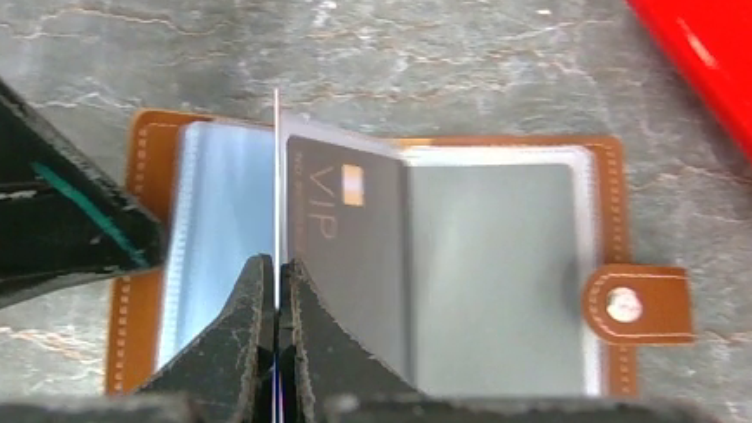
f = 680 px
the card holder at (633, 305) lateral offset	right 4 in
